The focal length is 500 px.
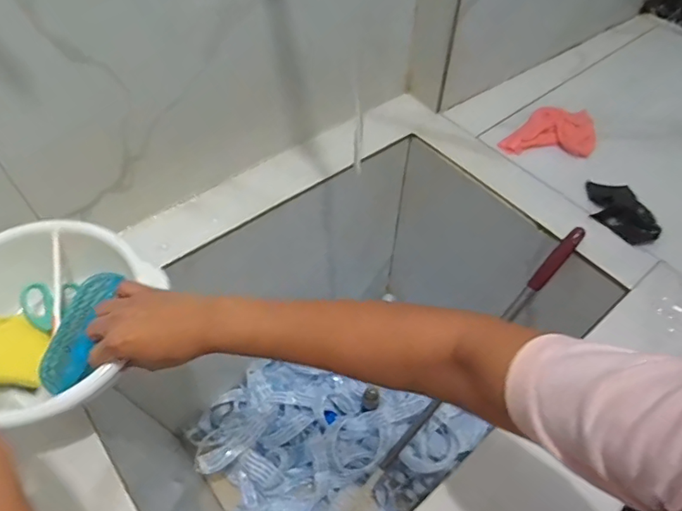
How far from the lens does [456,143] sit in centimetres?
77.5

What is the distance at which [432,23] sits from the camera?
72.1cm

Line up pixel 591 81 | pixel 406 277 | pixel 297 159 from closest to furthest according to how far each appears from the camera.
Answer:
pixel 297 159 → pixel 591 81 → pixel 406 277

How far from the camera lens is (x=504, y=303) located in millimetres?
915

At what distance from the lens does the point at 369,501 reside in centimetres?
79.6

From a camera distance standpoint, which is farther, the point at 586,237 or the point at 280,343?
the point at 586,237

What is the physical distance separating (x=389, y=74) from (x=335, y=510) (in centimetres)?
70.7

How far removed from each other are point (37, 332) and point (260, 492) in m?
0.463

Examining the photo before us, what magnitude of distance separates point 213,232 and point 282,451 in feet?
1.300

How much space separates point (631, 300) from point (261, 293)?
761mm

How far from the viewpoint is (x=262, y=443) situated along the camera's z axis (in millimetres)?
826

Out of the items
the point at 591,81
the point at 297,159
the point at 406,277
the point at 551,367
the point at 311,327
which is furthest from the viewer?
the point at 406,277

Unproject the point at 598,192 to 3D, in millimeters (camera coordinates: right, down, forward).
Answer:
(386, -95, 729)

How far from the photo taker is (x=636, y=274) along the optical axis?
62.7cm

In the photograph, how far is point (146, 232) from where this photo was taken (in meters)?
0.657

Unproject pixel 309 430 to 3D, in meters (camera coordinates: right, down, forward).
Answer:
(-0.054, 0.309, 0.878)

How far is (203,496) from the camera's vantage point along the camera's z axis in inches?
31.19

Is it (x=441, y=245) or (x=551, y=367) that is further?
(x=441, y=245)

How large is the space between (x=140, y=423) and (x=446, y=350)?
1.942 feet

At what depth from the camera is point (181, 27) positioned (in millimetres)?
575

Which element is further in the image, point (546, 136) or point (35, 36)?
point (546, 136)

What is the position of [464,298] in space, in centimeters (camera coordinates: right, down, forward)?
(24.8, 8.7, 98.6)

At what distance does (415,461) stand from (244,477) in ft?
0.937
